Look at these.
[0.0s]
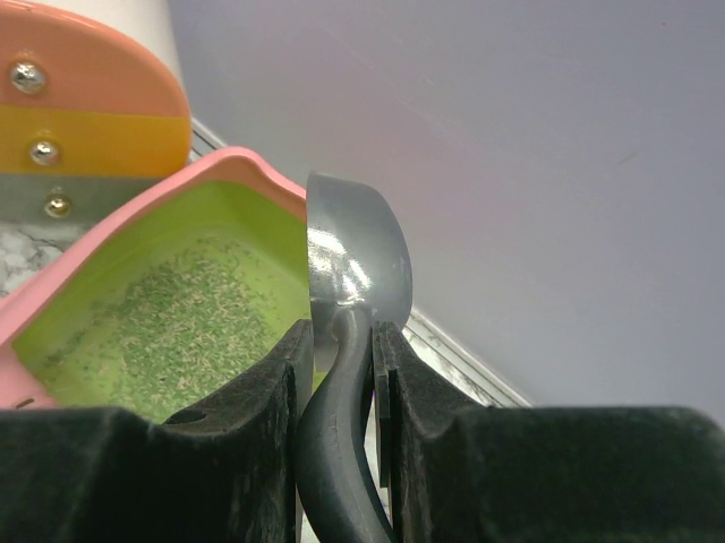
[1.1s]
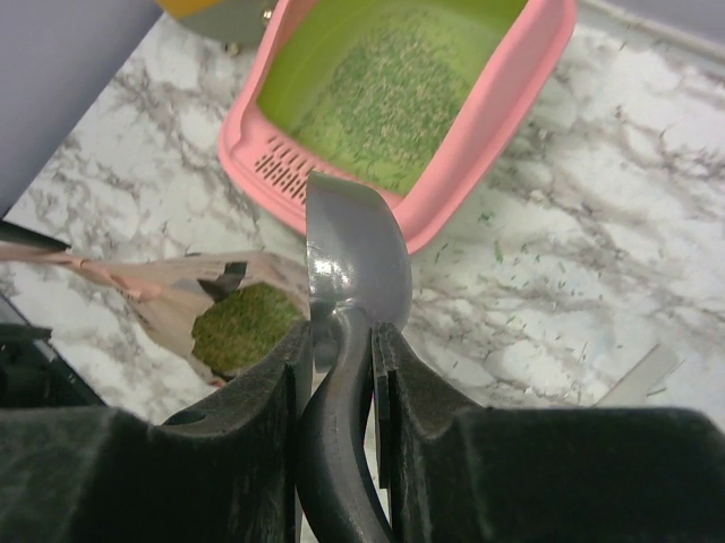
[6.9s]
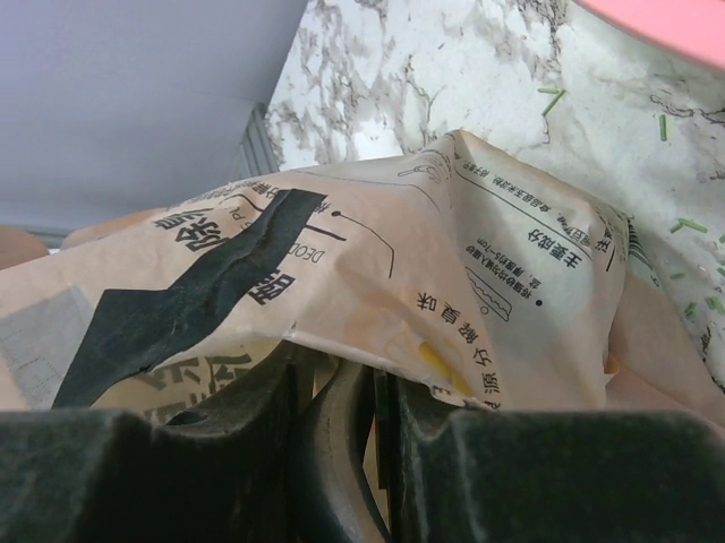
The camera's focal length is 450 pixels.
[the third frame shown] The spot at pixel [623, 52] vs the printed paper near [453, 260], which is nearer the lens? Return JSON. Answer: {"answer": "printed paper near [453, 260]"}
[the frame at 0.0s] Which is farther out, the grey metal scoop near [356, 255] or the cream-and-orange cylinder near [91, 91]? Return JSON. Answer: {"answer": "cream-and-orange cylinder"}
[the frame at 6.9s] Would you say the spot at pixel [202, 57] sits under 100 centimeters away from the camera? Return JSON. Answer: {"answer": true}
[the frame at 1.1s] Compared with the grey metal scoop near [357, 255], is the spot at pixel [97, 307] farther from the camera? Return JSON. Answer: {"answer": true}
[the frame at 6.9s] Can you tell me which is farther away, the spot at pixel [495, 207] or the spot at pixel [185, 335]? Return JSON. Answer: {"answer": "spot at pixel [495, 207]"}
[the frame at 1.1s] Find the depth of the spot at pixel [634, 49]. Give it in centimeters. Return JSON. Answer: {"answer_cm": 49.7}
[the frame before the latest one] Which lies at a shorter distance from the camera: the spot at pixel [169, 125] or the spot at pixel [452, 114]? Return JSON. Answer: {"answer": "spot at pixel [452, 114]"}
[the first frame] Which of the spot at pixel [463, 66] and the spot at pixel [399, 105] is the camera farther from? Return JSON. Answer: {"answer": "spot at pixel [399, 105]"}
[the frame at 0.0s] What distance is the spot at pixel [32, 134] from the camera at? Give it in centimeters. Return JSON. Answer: {"answer_cm": 35.0}
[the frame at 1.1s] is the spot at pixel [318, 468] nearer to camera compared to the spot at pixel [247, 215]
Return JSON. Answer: {"answer": true}
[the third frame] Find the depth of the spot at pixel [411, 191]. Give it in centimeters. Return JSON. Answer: {"answer_cm": 13.2}
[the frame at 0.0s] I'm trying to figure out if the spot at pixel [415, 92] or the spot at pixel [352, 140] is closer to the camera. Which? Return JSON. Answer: {"answer": "spot at pixel [415, 92]"}
